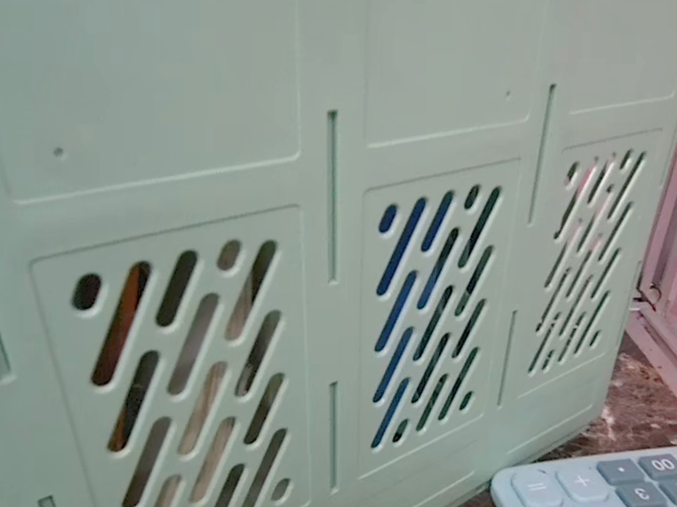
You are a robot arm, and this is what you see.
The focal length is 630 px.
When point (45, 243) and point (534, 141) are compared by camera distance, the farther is point (534, 141).
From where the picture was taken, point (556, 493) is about 25 cm away.
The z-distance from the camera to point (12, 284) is 14 cm.
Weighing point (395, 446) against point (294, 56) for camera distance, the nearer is point (294, 56).
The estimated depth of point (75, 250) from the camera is 14 cm.
